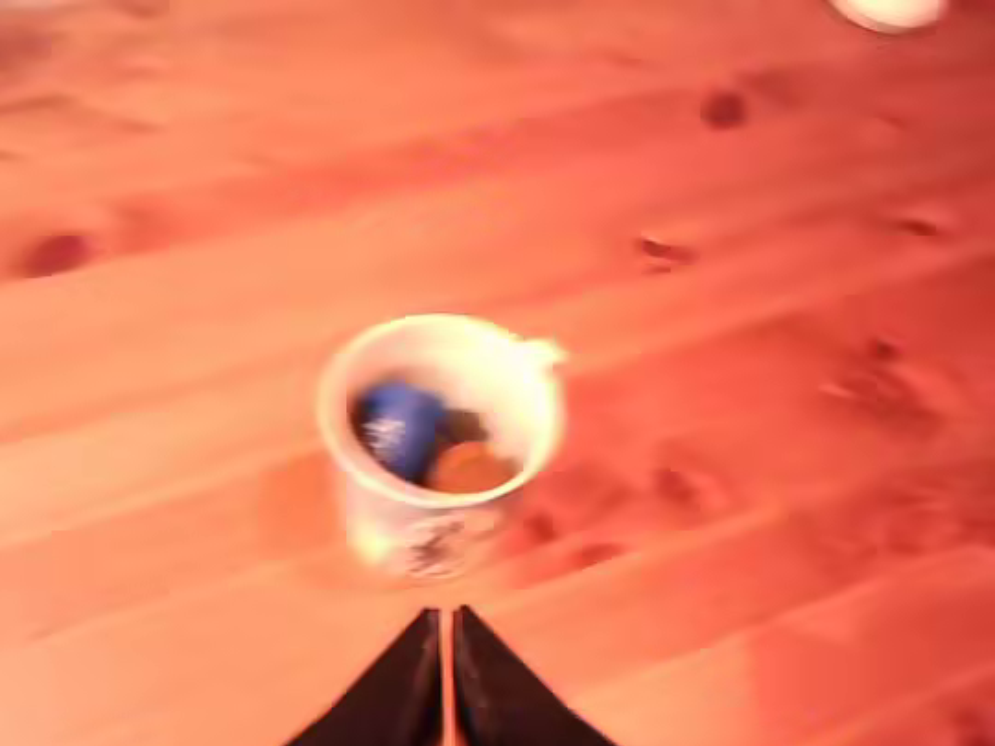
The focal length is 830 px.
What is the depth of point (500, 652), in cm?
11.0
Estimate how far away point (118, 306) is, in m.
0.41
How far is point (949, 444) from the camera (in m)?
0.40
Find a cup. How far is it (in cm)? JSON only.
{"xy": [408, 529], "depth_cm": 29.8}
